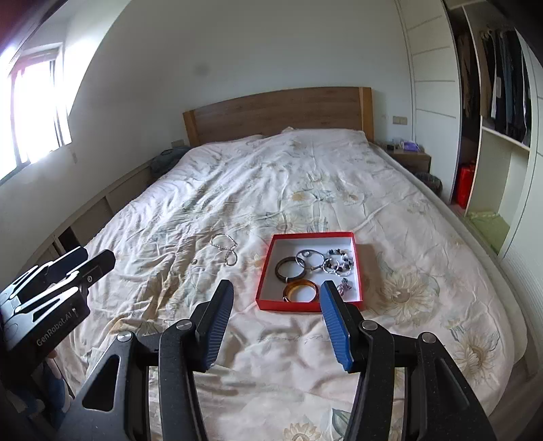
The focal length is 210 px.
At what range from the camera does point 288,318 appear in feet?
1.233

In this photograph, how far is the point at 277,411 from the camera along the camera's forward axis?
8.77 inches

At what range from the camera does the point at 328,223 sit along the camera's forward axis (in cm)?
59.7

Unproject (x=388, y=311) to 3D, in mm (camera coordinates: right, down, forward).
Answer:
(217, 156, 346)

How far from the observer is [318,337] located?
1.080ft

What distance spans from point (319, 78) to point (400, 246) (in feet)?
5.891

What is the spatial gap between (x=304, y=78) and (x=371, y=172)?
1.303m

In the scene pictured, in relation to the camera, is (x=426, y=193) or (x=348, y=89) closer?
(x=426, y=193)

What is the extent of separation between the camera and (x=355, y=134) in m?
1.432

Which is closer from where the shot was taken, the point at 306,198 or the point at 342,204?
the point at 342,204

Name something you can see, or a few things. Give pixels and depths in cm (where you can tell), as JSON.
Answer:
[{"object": "bed", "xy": [339, 190], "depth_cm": 78.2}, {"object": "dark bangle", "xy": [290, 269]}, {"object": "tiny ring", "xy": [194, 262]}, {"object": "silver hoop", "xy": [310, 259]}, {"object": "beaded bracelet", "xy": [339, 264]}, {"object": "amber bangle", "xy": [301, 291]}]

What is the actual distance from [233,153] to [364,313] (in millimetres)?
1459

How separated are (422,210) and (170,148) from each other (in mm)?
2388

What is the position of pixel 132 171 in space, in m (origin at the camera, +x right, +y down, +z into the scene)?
(-1.413, -0.583, 1.634)

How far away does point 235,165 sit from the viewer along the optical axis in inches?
49.49

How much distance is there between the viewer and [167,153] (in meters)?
1.907

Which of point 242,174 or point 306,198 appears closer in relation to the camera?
point 306,198

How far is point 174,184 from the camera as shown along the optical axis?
119.6 centimetres
